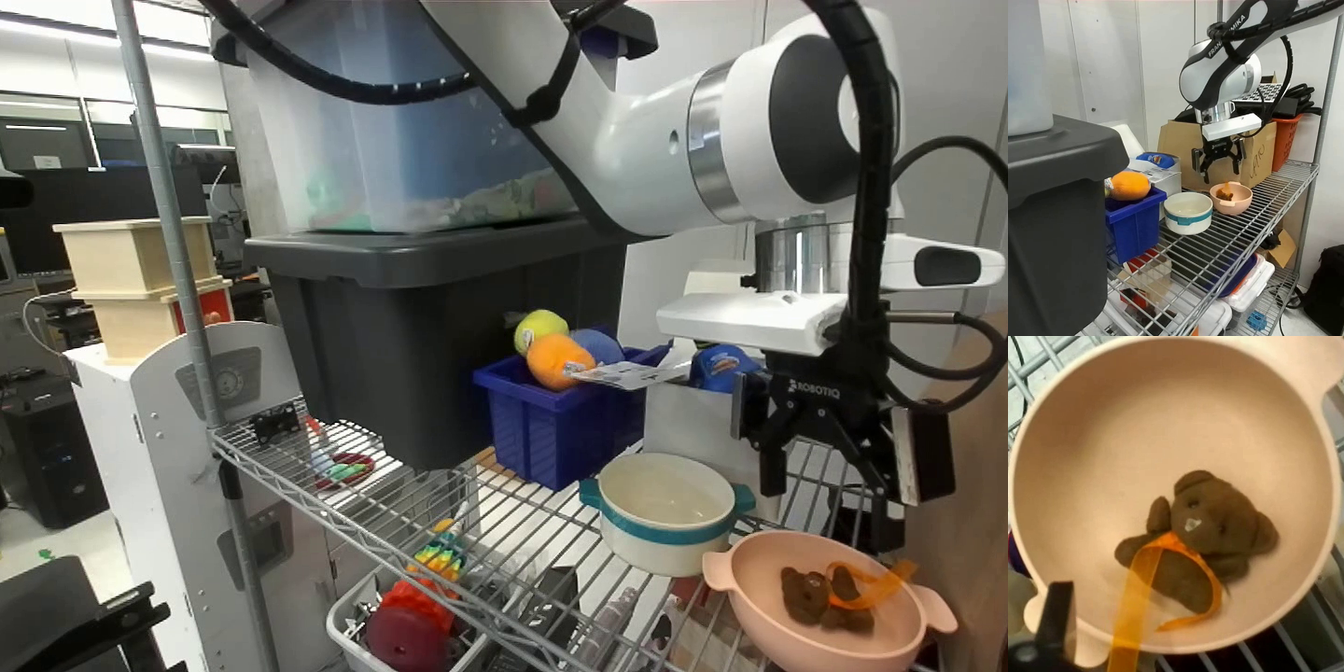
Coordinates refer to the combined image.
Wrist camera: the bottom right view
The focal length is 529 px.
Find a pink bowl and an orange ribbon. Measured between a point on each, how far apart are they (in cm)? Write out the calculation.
Pink bowl: at (1091, 430), depth: about 21.1 cm
Orange ribbon: at (1135, 595), depth: about 21.0 cm
Difference across the image: about 6.8 cm
Depth difference = 21.1 - 21.0 = 0.1 cm
Total distance = sqrt(difference across the image^2 + depth difference^2) = sqrt(6.8^2 + 0.1^2) = 6.8 cm
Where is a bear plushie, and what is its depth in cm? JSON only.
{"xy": [1216, 527], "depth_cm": 20.2}
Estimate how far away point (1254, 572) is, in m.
0.206
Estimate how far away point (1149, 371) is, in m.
0.189
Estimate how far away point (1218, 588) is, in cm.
20.6
